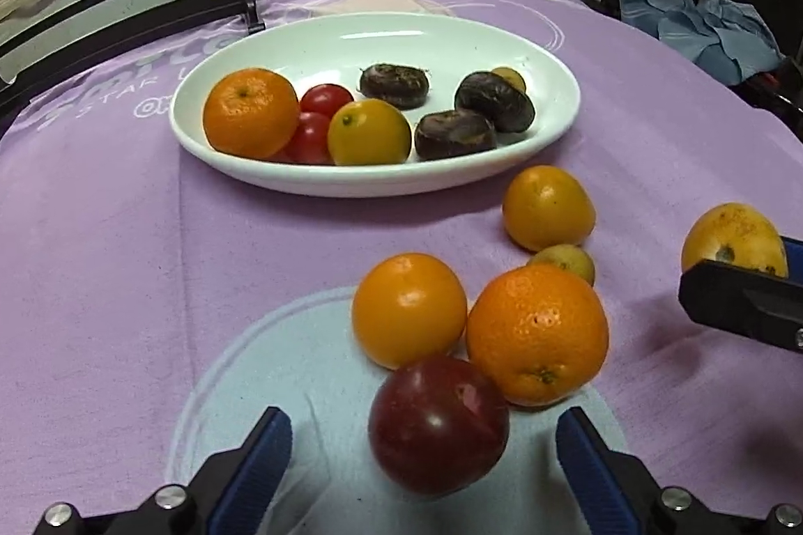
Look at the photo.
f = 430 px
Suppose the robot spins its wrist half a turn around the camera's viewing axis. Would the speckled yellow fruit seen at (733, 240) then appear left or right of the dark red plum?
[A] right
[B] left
B
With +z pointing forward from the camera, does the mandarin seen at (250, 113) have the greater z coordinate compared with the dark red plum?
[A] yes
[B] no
A
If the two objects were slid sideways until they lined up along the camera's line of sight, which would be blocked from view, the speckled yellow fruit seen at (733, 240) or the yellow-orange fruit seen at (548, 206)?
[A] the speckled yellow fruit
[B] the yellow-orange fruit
B
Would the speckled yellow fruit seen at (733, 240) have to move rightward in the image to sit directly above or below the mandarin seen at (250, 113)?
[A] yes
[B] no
B
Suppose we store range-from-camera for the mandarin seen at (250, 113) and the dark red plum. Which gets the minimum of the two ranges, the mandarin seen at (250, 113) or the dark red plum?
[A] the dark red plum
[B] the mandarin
A
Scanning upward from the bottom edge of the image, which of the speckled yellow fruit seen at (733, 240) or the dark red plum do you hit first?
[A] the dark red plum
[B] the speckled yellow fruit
A
